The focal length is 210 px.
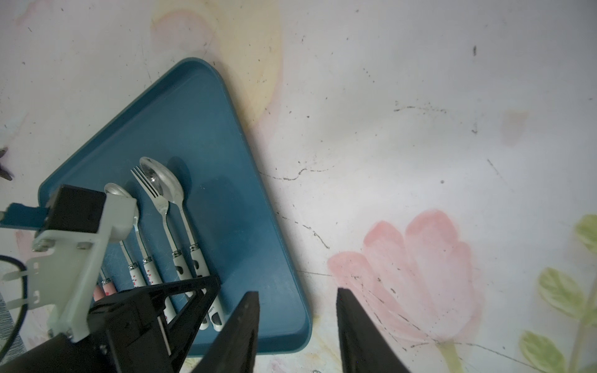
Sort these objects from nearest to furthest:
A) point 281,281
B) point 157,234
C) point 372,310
point 372,310 < point 281,281 < point 157,234

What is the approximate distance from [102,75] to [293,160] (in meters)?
0.256

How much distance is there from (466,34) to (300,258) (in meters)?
0.191

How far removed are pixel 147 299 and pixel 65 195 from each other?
0.294 feet

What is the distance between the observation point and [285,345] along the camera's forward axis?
20.4 cm

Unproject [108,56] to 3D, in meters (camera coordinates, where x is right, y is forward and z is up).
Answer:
(-0.213, 0.237, 0.134)

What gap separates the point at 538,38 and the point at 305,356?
0.288m

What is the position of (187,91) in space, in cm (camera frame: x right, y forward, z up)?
(-10.6, 20.3, 8.3)

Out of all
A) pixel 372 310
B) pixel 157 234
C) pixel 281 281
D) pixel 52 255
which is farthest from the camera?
pixel 157 234

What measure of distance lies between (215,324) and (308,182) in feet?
0.630

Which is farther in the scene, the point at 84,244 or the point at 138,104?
the point at 138,104

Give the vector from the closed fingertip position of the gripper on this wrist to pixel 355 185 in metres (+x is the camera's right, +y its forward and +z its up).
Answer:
(0.047, 0.069, 0.049)

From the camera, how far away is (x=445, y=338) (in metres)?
0.160

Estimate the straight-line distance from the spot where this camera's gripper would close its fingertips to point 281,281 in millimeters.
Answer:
113

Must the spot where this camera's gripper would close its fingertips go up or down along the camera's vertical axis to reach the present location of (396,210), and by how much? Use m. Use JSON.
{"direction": "up", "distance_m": 0.031}

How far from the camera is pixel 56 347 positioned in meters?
0.121

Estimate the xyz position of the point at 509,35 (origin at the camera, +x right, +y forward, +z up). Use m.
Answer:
(0.124, 0.120, 0.079)

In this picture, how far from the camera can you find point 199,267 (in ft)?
0.750

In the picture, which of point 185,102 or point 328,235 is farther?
point 185,102

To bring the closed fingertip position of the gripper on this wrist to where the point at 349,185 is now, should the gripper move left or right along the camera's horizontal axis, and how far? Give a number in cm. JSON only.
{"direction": "right", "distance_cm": 4.2}

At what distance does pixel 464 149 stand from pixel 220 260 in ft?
0.758

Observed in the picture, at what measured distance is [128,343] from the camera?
13.4 centimetres

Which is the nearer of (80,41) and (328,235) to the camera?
(328,235)

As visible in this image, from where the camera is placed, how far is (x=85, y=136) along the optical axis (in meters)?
0.276

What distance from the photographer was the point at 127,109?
0.723ft

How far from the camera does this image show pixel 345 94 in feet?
0.512

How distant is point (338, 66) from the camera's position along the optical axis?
15.5 cm
